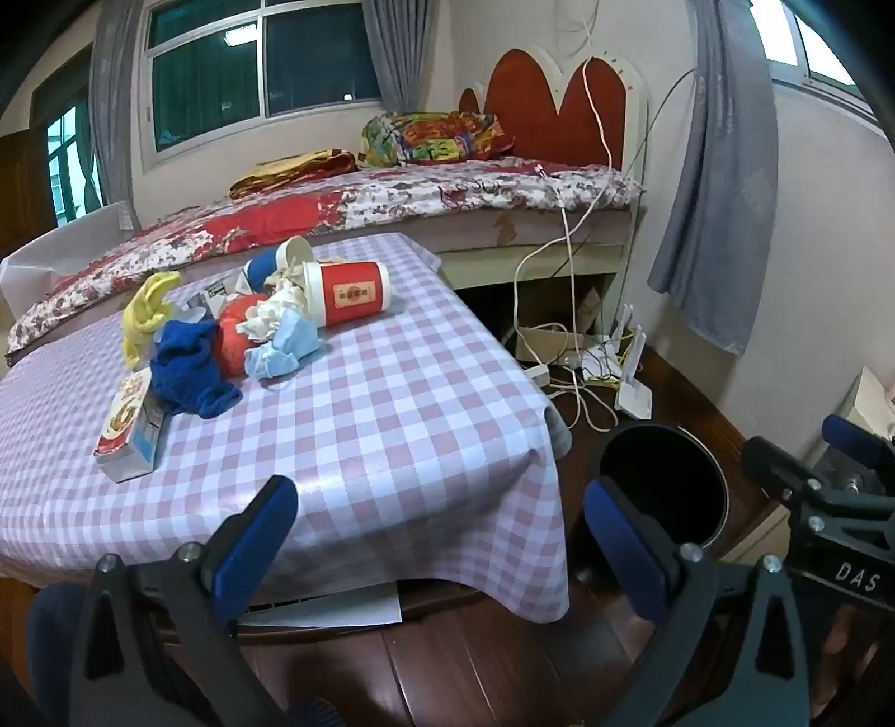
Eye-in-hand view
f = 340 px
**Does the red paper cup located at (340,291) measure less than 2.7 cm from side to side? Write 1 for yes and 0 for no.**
0

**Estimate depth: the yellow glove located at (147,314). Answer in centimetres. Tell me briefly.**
Its depth is about 26 cm.

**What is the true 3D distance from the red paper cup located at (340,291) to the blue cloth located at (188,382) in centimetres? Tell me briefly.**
It comes to 16 cm.

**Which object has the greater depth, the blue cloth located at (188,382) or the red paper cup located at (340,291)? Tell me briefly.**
Farther: the red paper cup

